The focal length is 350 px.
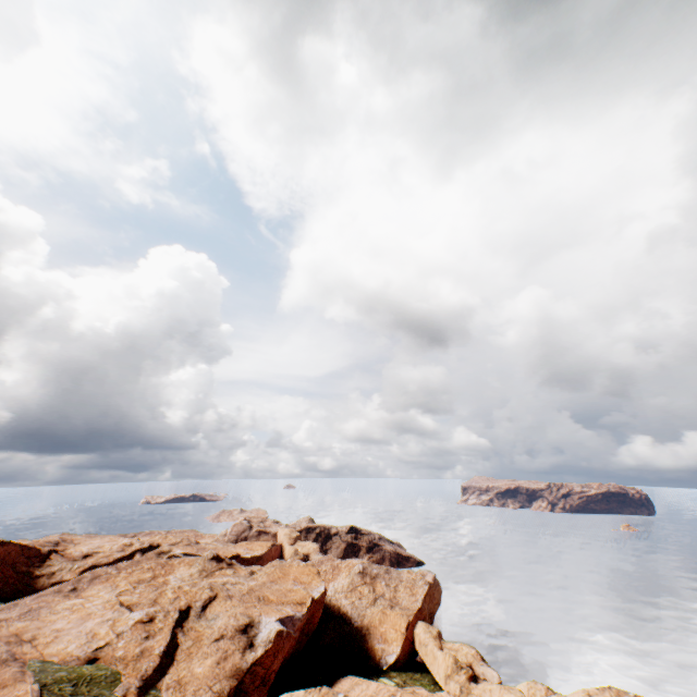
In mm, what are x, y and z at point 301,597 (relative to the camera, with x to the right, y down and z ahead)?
(-5964, 31329, 43875)

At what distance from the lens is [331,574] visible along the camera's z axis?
67438 millimetres

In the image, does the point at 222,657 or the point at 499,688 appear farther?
the point at 499,688

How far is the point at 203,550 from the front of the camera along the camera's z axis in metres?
75.1

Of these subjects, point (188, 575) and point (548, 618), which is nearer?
point (188, 575)

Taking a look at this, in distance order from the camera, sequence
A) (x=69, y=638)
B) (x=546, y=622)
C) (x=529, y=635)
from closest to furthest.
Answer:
(x=69, y=638), (x=529, y=635), (x=546, y=622)

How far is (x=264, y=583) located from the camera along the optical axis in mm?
48938

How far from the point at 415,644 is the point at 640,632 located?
4232 cm

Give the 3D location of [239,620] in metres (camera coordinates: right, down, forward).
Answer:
(-11.19, 27.78, 35.62)

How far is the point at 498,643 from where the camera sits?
2183 inches

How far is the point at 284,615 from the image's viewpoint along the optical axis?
124 ft

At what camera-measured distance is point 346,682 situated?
116ft

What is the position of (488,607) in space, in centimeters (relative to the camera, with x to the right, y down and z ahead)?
(2761, 5103, 6875)

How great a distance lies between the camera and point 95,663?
31359mm

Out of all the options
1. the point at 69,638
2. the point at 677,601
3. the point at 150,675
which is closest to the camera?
the point at 150,675

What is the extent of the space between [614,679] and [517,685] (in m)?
15.7

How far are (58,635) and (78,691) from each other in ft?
35.8

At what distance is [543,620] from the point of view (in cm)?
6334

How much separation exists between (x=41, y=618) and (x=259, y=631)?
23439mm

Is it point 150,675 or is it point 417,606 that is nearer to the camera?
point 150,675

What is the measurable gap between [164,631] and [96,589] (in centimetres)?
2057

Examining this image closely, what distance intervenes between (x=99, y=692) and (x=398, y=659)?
116ft

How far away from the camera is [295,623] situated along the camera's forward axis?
38.3 meters
